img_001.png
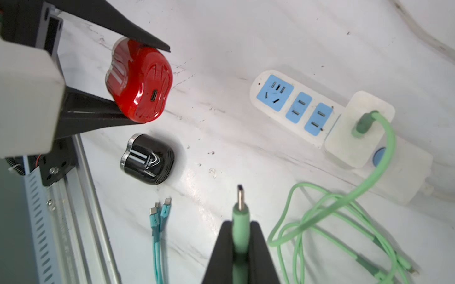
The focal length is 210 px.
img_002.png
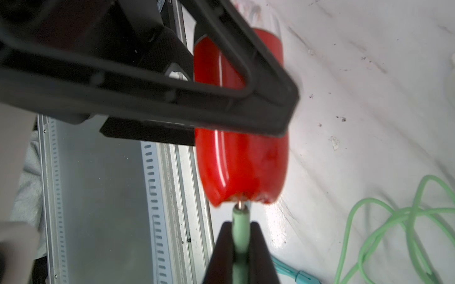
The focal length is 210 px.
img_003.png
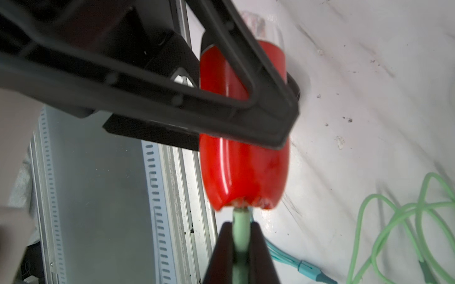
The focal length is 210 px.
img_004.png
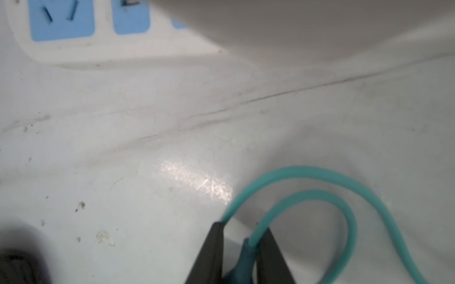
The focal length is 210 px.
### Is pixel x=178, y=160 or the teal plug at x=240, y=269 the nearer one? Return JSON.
{"value": "teal plug at x=240, y=269"}

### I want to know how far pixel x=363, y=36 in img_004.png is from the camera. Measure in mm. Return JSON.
{"value_mm": 75}

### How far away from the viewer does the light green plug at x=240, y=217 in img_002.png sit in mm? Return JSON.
{"value_mm": 79}

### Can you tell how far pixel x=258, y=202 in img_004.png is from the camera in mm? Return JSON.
{"value_mm": 106}

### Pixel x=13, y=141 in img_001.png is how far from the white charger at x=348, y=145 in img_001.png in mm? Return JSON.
{"value_mm": 182}

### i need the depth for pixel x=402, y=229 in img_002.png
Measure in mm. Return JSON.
{"value_mm": 193}

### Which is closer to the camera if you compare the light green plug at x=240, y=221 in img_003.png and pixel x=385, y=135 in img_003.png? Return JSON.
{"value": "light green plug at x=240, y=221 in img_003.png"}

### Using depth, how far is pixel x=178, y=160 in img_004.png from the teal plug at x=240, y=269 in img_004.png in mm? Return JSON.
{"value_mm": 54}

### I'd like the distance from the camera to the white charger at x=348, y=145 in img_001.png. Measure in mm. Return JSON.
{"value_mm": 159}

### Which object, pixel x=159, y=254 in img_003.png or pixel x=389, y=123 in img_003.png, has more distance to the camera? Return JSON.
{"value": "pixel x=159, y=254 in img_003.png"}

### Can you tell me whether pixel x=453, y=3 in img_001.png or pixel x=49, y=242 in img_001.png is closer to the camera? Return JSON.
{"value": "pixel x=453, y=3 in img_001.png"}

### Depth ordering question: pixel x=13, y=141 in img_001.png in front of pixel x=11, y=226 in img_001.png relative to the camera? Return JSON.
{"value": true}

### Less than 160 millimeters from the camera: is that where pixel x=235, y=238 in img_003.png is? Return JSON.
{"value": true}

